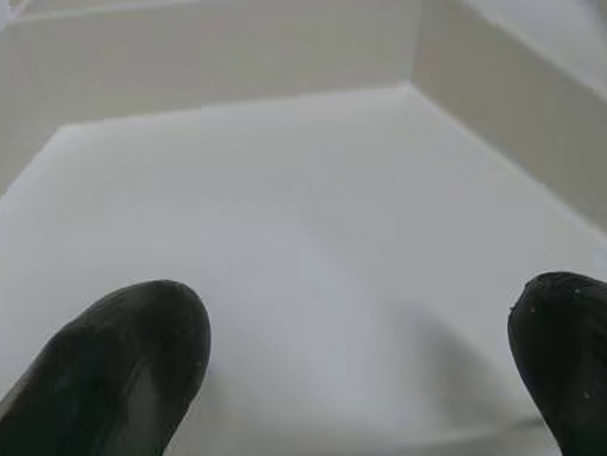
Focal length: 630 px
how far away is the spot at pixel (525, 126) from the camera in this shot
approx. 16.0cm

Could you check which is nearer to the camera, the spot at pixel (561, 334) or the spot at pixel (246, 253)?
the spot at pixel (561, 334)

How far does the camera sit from the spot at pixel (106, 300)?
approx. 8.7cm

Give me the range from the camera to the spot at pixel (543, 204).
approx. 15.4cm

